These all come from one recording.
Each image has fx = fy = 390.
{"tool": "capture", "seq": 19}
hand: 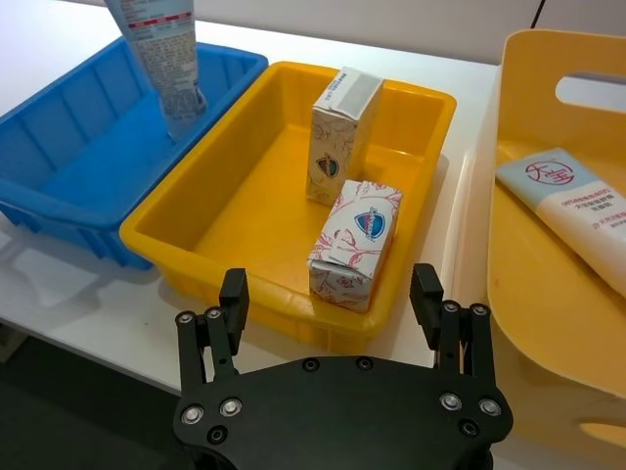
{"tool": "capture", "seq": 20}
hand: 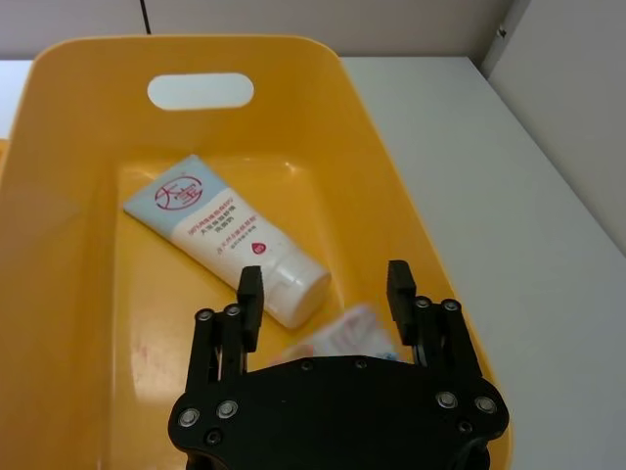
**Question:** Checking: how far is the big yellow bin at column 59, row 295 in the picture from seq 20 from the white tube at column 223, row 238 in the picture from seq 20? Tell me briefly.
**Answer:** About 10.2 centimetres apart.

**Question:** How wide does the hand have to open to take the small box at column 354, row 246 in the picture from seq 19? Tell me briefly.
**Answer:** I'd put it at 3.4 centimetres.

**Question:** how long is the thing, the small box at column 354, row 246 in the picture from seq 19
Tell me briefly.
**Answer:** Roughly 6.9 centimetres at its longest.

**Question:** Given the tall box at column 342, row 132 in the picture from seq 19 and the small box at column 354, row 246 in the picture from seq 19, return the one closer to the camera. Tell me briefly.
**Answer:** Should be the small box.

